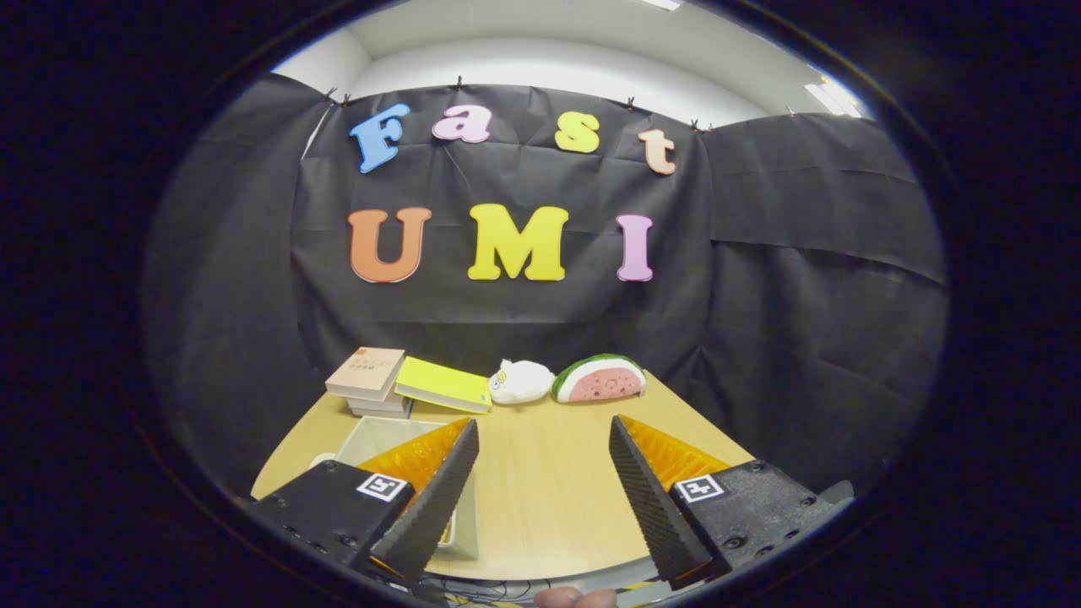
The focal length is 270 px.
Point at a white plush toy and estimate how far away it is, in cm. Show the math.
Position in the image: (521, 382)
Edges: (487, 382), (554, 382)
Apparent size = 554 - 487 = 67 px
True size ≈ 19.7 cm
Depth = focal length × true size / apparent size = 270 × 19.7 / 67 = 79.4 cm
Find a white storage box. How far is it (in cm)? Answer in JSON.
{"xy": [376, 439], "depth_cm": 38.9}
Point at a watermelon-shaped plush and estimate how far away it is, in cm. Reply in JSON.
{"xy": [600, 378], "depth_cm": 78.1}
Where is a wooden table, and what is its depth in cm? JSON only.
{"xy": [549, 490], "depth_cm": 40.4}
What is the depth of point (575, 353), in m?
1.086
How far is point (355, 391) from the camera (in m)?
0.523
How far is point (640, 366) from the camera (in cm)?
116.9
